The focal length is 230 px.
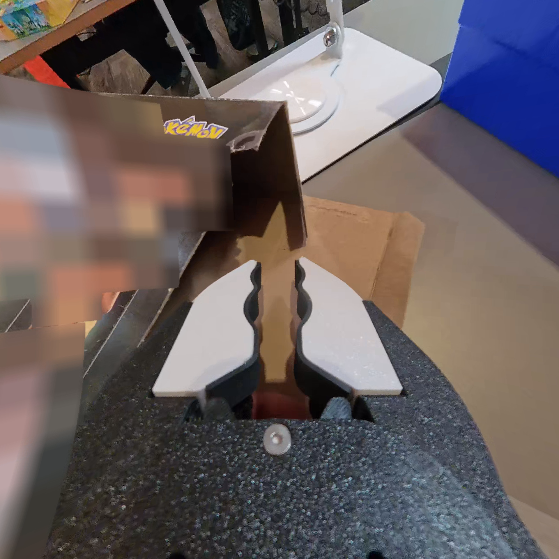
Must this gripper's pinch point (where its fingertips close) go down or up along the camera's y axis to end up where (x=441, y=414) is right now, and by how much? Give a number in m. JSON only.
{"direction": "down", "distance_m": 0.043}

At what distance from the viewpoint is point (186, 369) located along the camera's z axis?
0.225 feet

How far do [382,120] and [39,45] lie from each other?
4.453 ft

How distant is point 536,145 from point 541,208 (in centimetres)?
4.3

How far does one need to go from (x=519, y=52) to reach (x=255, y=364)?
9.04 inches

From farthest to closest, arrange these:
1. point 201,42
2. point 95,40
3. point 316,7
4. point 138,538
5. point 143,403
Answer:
point 316,7 > point 201,42 > point 95,40 > point 143,403 > point 138,538

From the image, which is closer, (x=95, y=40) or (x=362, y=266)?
(x=362, y=266)

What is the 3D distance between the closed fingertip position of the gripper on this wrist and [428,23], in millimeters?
315

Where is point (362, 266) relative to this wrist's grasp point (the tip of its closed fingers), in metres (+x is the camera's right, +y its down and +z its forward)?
(0.059, 0.000, 0.021)

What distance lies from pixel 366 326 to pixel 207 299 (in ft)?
0.20

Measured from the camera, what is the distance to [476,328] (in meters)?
0.14

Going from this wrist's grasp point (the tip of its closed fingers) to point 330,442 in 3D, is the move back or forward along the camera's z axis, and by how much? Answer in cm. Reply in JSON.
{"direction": "back", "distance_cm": 9.5}

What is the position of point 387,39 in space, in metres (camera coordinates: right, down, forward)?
(0.114, -0.253, 0.247)

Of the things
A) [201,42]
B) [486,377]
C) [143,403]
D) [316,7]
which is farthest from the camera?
[316,7]

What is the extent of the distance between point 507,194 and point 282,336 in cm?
18.3

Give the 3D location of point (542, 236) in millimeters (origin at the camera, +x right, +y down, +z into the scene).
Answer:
(165, -27, 147)

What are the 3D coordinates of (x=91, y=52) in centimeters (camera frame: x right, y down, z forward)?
(-79.4, -96.1, 99.2)

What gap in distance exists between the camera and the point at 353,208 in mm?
183

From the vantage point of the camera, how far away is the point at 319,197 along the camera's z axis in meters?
0.20

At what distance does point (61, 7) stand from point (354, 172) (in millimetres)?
1378

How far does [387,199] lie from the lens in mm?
180

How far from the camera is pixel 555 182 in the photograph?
15.7 cm

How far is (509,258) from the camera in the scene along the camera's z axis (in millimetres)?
147

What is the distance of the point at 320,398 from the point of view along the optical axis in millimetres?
73

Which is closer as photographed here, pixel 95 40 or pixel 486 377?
pixel 486 377

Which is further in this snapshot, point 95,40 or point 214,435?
point 95,40

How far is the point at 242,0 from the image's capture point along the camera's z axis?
139.9 centimetres
